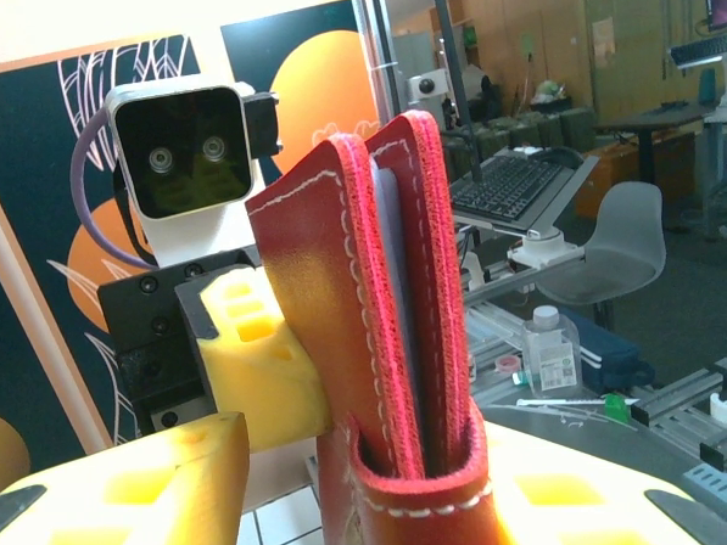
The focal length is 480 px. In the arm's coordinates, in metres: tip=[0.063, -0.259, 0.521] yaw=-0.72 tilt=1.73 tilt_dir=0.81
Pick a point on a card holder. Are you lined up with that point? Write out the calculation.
Card holder: pixel (312, 259)
Going straight down, the gripper lands at: (342, 437)
Gap right in the image ≈ 0.005 m (measured in the arm's xy plane; from this camera angle, the point appears left of the landing spot)
Gap up in the image ≈ -0.002 m
Image right, in the arm's axes = (cos(yaw), sin(yaw)) = (cos(-0.72), sin(-0.72)) = (0.752, -0.659)
Image up, in the arm's axes = (-sin(yaw), cos(yaw)) = (0.659, 0.752)
Move = gap right × image right + gap up × image up = 0.005 × (0.752, -0.659) + (-0.002) × (0.659, 0.752) = (0.002, -0.005) m
New position = tip + move = (0.063, -0.259) + (0.002, -0.005) = (0.065, -0.264) m
Distance to move = √(0.002² + (-0.005)²) = 0.005 m
Lined up (within 0.02 m)? 0.005 < 0.02, so yes
